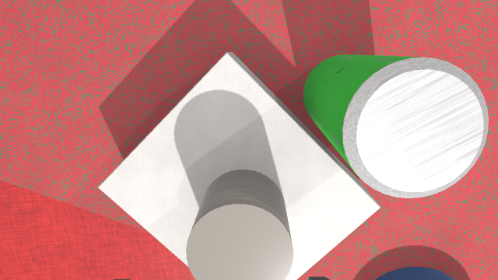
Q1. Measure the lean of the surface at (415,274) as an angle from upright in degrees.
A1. 0

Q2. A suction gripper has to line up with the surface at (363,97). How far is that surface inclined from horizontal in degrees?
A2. 44

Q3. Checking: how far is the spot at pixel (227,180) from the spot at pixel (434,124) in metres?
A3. 0.113

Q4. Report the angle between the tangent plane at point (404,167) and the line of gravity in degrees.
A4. 90

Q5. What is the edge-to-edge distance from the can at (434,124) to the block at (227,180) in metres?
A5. 0.007

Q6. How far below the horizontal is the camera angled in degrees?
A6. 77

